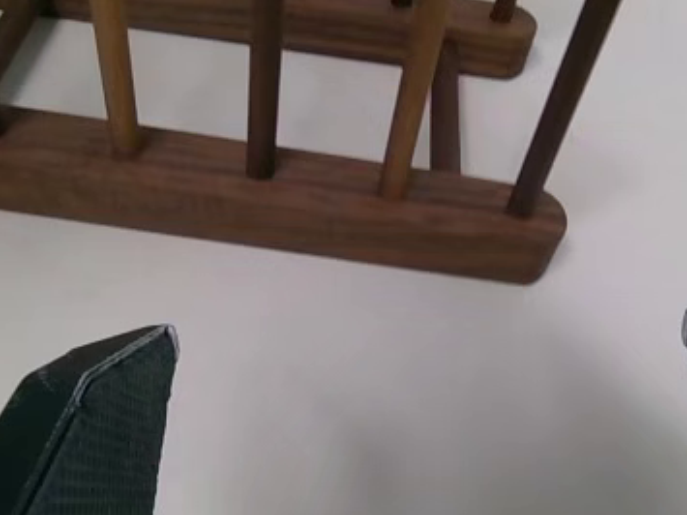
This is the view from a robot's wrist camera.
Is the gap between the camera and the spot at pixel (430,10) smaller than 0.07 m? -> no
For this image, determine the depth of the spot at pixel (60,210). Answer in meters. Leave out the unit. -> 0.223
Looking at this photo, what's the depth of the spot at pixel (117,35) in meters? Leave out the unit. -> 0.191
What's the z-distance of the spot at pixel (273,134) from the camera in meters? Leave out the unit. -> 0.203
Is the spot at pixel (209,241) in excess of 0.1 m from the lens? -> yes
please estimate depth for the spot at pixel (93,184)
Answer in meters. Leave out the unit. -> 0.214
i need the depth for the spot at pixel (345,409)
Answer in meters. Leave out the unit. -> 0.189
